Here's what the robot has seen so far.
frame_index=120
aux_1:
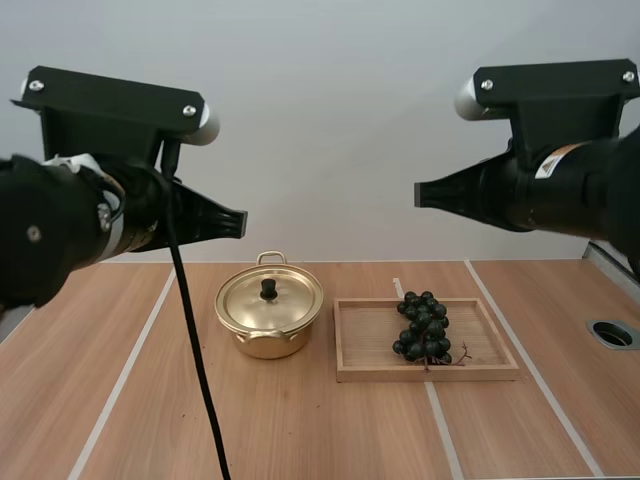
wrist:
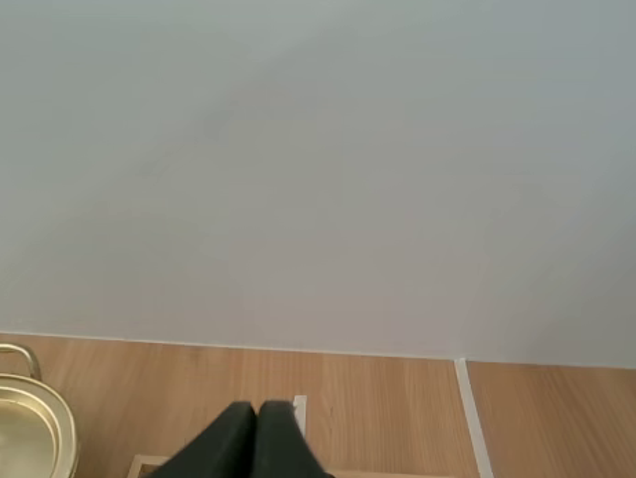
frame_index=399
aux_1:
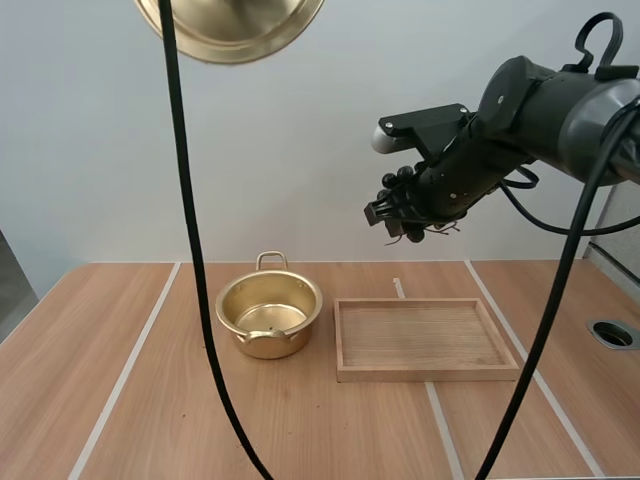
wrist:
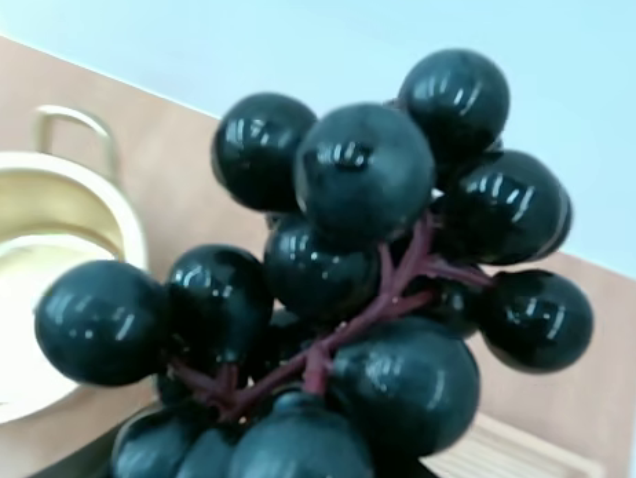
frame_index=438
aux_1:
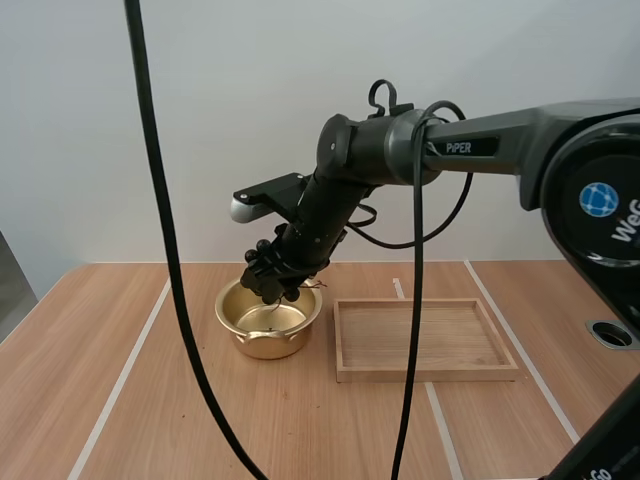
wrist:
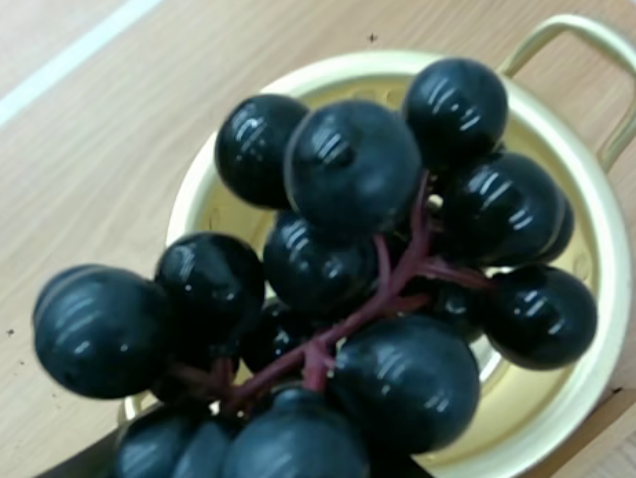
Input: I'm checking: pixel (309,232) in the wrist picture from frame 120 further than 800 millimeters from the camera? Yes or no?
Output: no
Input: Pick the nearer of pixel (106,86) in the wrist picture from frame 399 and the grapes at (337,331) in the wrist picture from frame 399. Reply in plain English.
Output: Should be the grapes at (337,331) in the wrist picture from frame 399.
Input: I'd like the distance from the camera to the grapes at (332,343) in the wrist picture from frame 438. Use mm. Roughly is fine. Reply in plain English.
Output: The depth is 95 millimeters.
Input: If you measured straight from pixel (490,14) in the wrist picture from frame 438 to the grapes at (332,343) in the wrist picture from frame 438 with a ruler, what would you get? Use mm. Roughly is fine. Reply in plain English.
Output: ~258 millimeters
